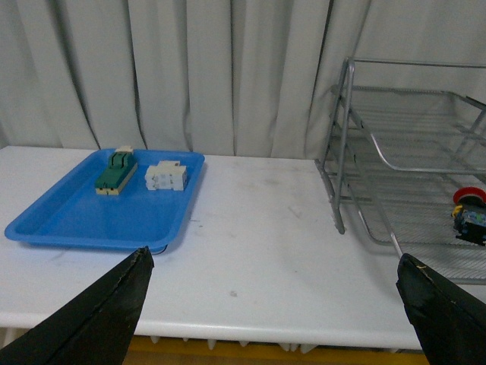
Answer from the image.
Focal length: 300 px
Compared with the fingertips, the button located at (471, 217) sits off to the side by 10.7in to the right.
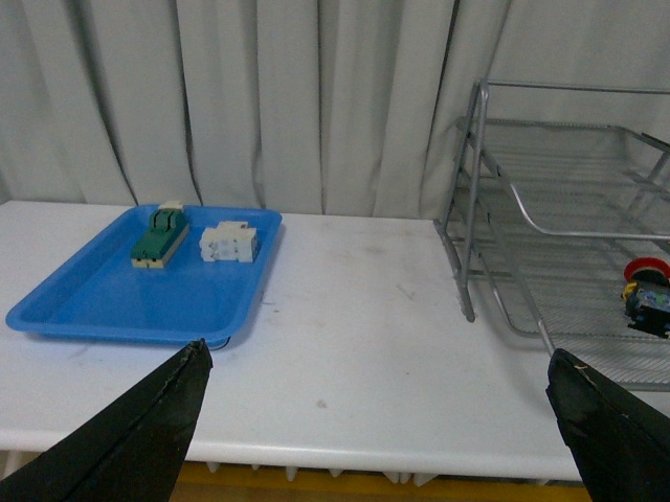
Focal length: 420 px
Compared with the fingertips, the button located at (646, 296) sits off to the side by 10.7in to the right.
